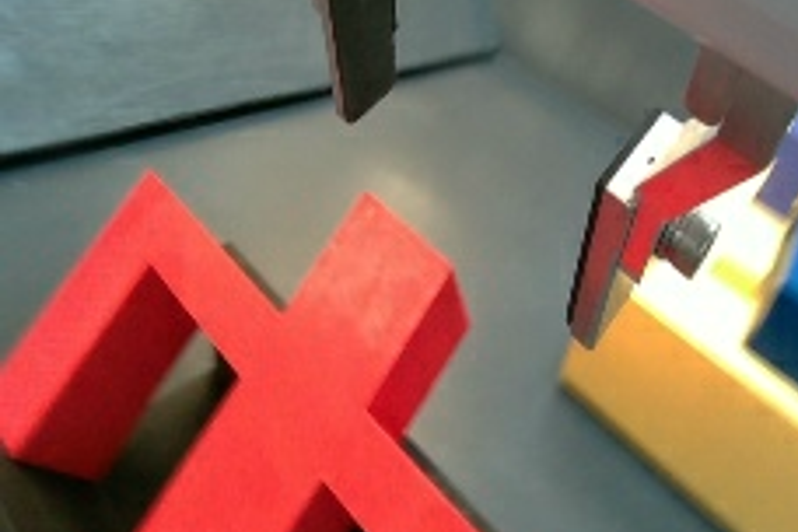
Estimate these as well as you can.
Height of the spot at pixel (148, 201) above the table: 0.070 meters.
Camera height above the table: 0.166 meters.
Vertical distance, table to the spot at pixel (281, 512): 0.058 meters.
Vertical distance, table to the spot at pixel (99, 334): 0.051 meters.
